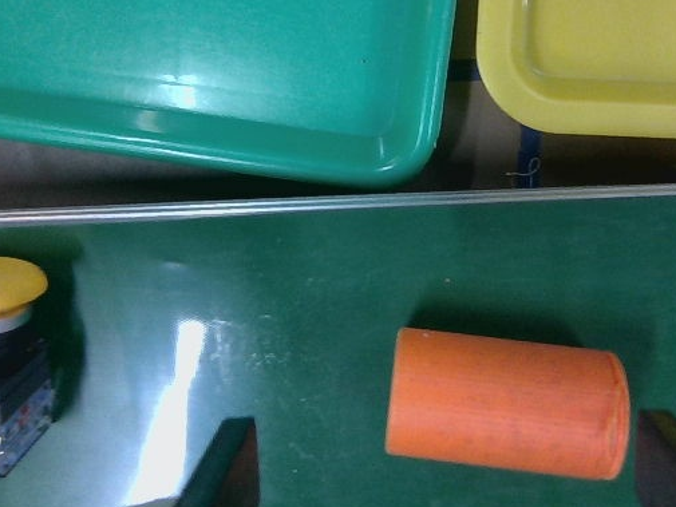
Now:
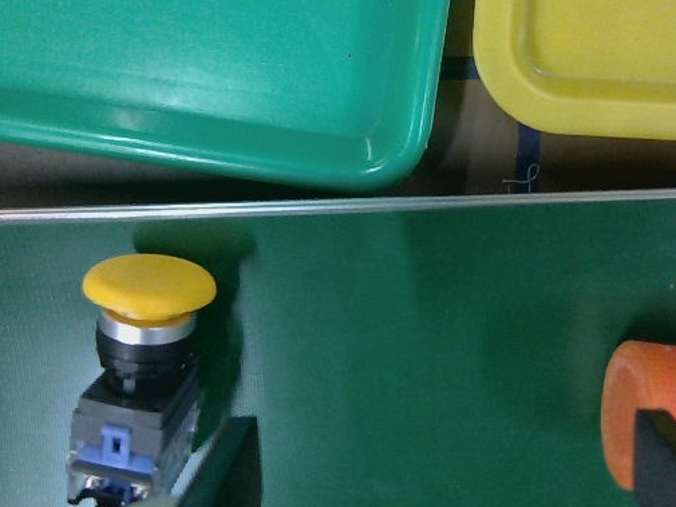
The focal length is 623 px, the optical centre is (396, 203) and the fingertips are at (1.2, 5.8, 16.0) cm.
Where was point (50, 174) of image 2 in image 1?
[94, 173]
